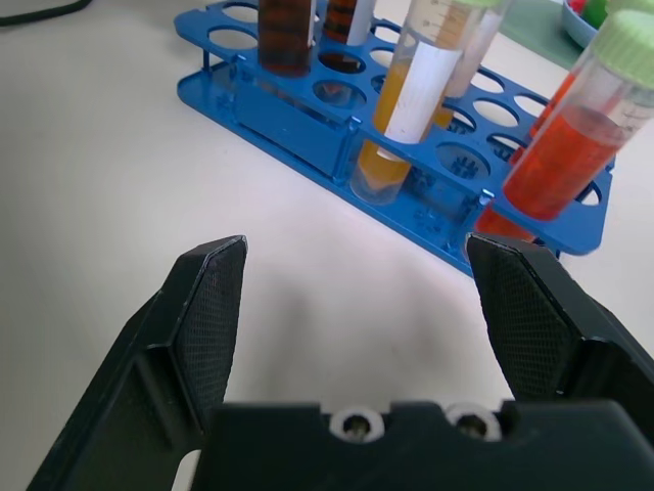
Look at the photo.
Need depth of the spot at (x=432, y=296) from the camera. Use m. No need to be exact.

0.19 m

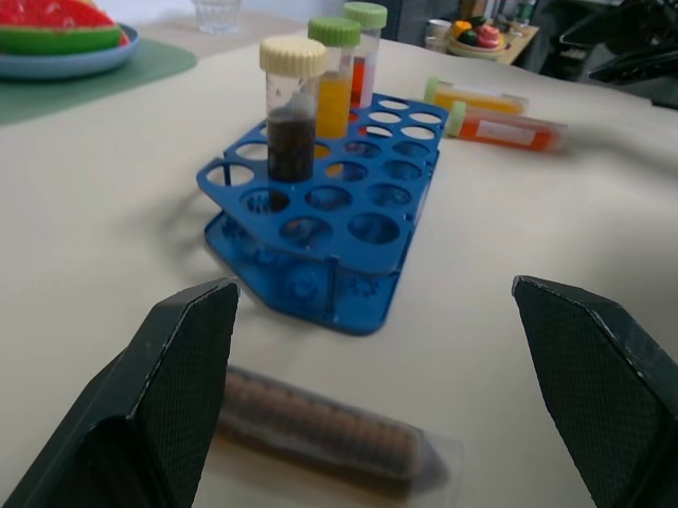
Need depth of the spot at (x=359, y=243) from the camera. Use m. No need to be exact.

0.21 m

